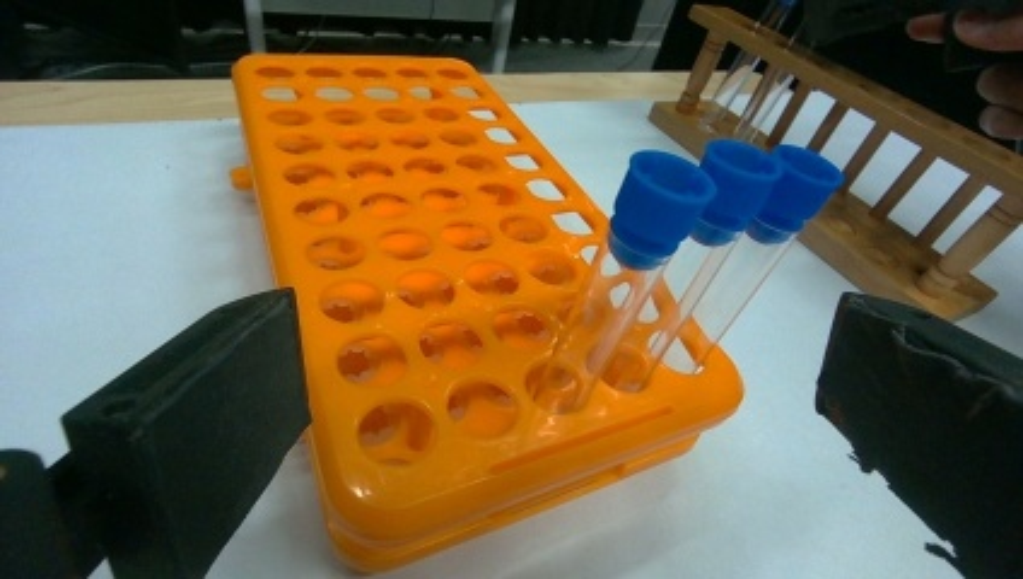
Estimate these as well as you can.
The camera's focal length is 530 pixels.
direction to move the blue cap seen at x=667, y=194 to reach the orange rack seen at x=430, y=223, left or right: left
In distance from the camera, the orange rack seen at x=430, y=223 compared with the blue cap seen at x=667, y=194 is farther.
In the image, the wooden rack seen at x=889, y=259 is, relative to the blue cap seen at x=667, y=194, on the right.
Distance to the camera of the wooden rack seen at x=889, y=259, compared with the blue cap seen at x=667, y=194: farther.
